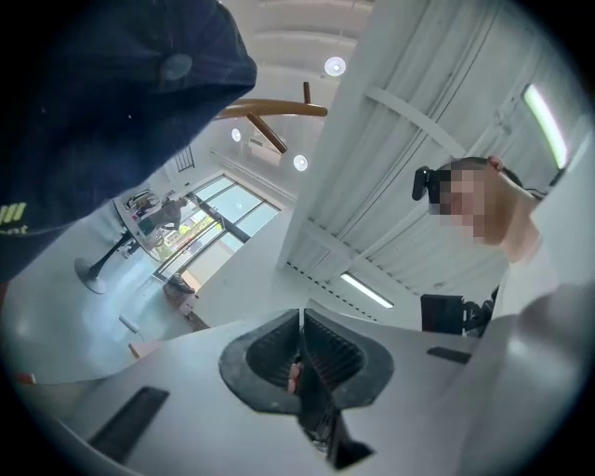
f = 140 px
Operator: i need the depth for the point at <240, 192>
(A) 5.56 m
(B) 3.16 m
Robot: (A) 5.56 m
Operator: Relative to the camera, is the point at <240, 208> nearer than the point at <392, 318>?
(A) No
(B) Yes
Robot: (A) No
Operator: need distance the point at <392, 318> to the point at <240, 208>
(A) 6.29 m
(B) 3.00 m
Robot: (A) 6.29 m
